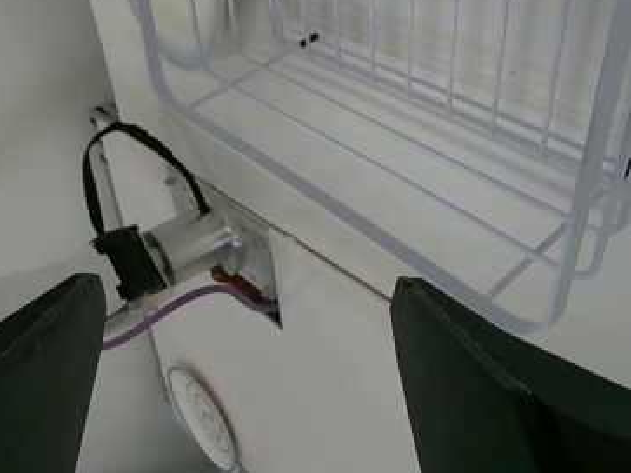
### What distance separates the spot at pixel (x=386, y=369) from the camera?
60 cm.

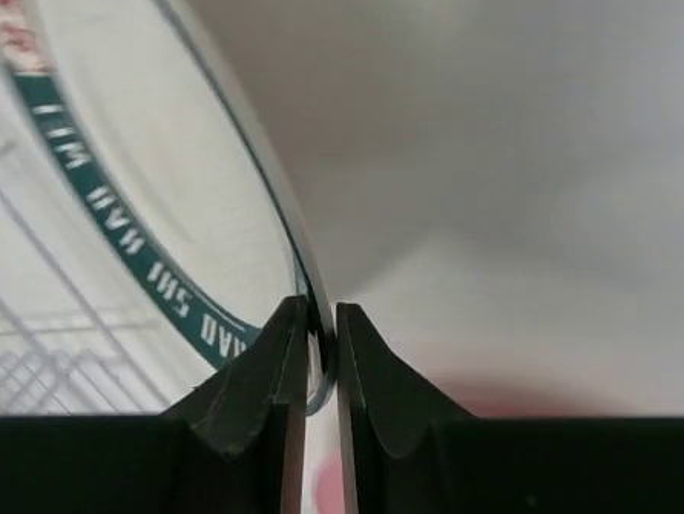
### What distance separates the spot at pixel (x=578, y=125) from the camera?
14 cm.

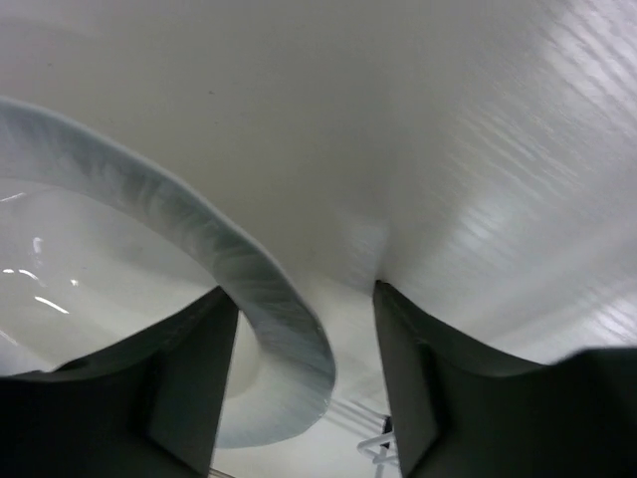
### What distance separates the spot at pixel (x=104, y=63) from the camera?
10 cm.

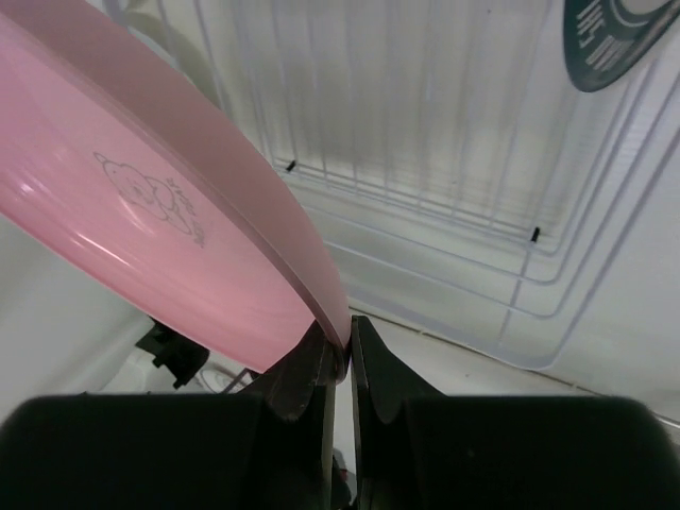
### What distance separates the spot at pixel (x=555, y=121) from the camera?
27 cm.

